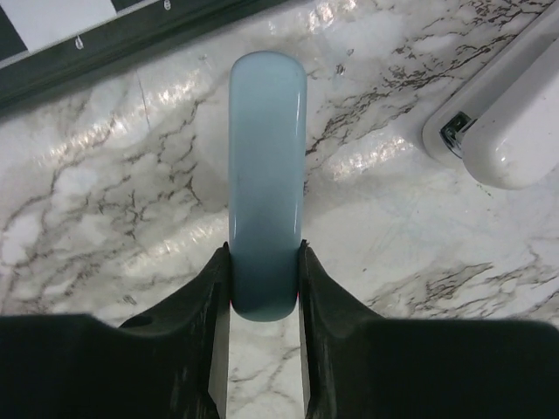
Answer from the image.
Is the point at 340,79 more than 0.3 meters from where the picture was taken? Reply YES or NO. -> NO
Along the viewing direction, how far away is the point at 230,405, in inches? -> 9.1
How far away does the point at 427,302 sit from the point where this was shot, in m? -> 0.205
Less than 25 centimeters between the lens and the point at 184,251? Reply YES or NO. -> YES
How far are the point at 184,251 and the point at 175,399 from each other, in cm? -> 12.5
